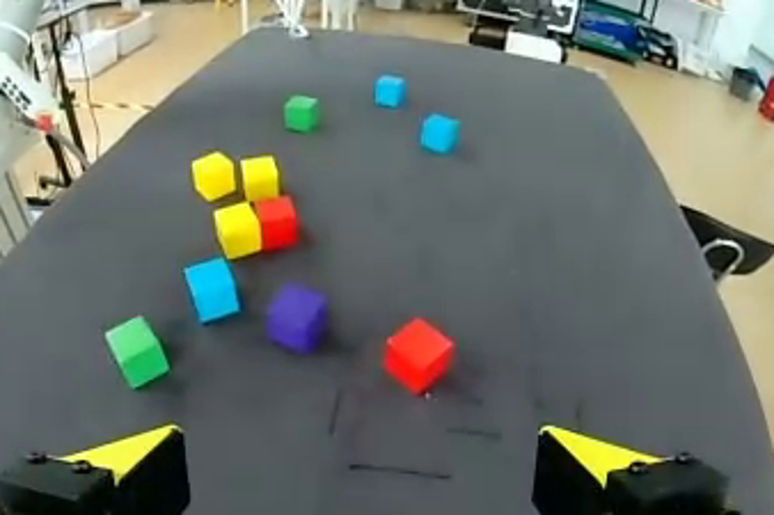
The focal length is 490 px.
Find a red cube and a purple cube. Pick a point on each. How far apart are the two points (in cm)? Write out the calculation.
Red cube: at (417, 355), depth ≈ 29.0 cm
Purple cube: at (301, 310), depth ≈ 30.7 cm
Offset across the image ≈ 7.8 cm
Depth offset = 30.7 - 29.0 = 1.7 cm
Total distance = √(offset across the image² + depth offset²) = √(7.8² + 1.7²) = 8.0 cm
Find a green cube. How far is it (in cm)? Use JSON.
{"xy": [138, 351], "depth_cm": 27.0}
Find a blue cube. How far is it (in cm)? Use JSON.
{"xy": [209, 280], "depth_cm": 32.1}
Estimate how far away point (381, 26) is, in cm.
338.2
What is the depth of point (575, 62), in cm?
320.5
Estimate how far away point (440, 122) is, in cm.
51.3
